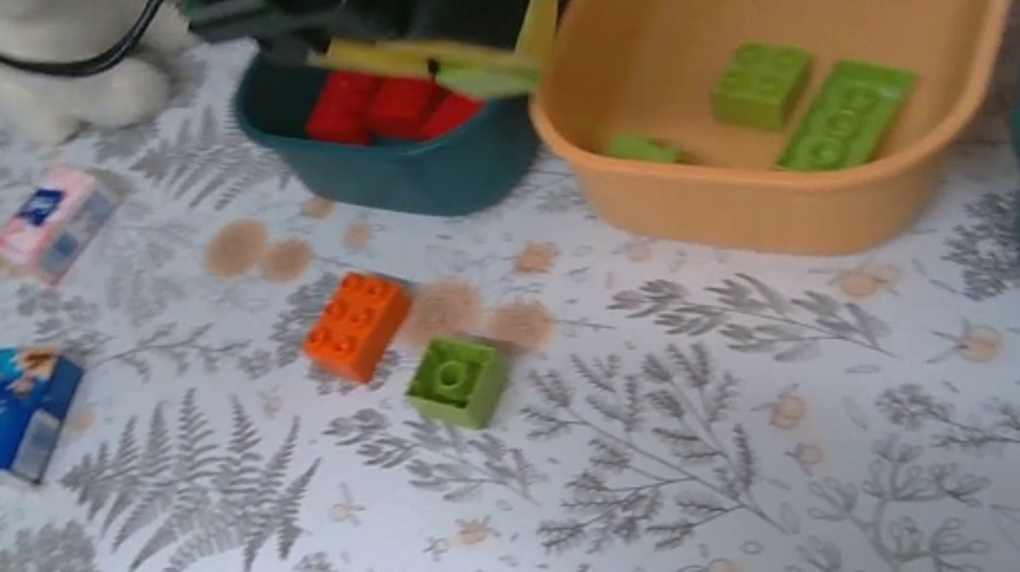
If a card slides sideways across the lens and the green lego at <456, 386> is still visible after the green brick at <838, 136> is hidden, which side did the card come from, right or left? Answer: Right
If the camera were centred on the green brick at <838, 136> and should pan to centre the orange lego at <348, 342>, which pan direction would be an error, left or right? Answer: Right
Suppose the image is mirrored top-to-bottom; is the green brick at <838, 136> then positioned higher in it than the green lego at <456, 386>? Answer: No
